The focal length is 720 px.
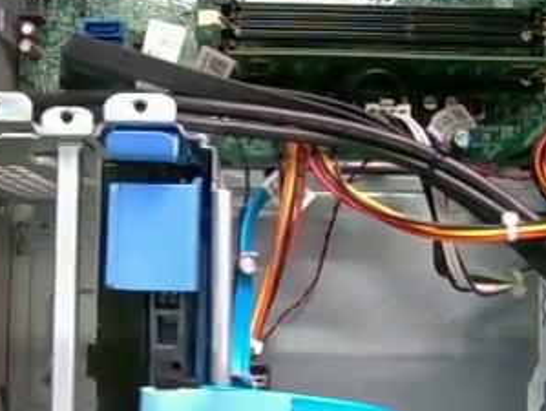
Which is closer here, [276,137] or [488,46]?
[276,137]

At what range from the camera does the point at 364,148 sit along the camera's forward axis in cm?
26.2

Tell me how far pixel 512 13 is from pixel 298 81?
101mm

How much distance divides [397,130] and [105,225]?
129mm

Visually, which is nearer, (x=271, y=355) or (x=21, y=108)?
(x=21, y=108)

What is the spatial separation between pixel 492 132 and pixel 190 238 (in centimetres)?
19.6

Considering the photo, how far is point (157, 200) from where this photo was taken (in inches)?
6.97

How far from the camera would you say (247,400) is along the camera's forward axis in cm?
16.5

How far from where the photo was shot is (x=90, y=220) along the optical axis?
18.7cm

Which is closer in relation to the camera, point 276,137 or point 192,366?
point 192,366

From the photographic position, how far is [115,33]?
323 millimetres

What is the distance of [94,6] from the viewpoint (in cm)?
32.9

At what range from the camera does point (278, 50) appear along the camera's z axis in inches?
12.80

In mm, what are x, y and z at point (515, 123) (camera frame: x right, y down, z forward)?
(109, -37, 329)

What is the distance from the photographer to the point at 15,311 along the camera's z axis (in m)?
0.322

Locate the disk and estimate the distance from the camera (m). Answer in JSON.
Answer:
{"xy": [152, 360], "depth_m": 0.177}

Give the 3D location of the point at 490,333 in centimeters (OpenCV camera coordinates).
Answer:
(10.1, 6.0, 33.3)

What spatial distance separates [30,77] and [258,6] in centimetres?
10.6
